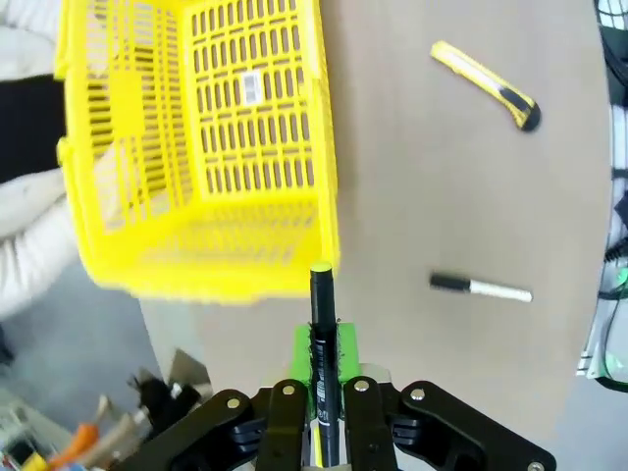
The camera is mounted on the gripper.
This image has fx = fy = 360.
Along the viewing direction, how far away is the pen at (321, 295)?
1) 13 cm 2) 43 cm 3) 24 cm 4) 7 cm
1
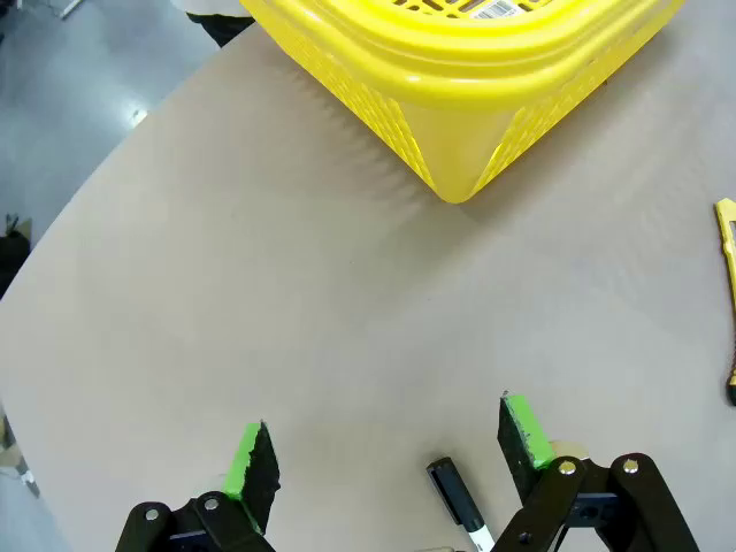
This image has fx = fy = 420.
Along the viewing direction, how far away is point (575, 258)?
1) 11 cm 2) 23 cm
2
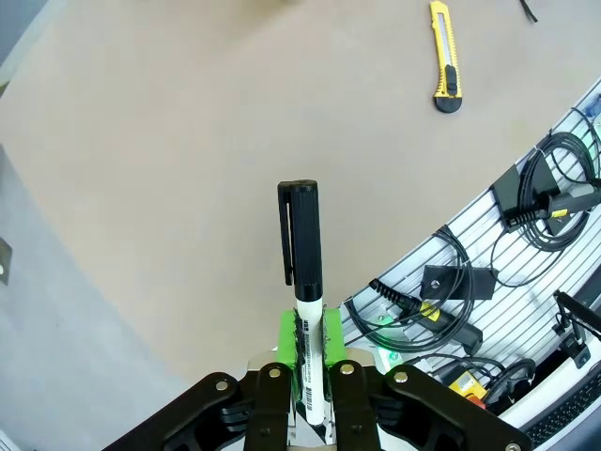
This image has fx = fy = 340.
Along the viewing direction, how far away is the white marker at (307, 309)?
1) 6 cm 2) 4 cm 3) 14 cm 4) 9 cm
3
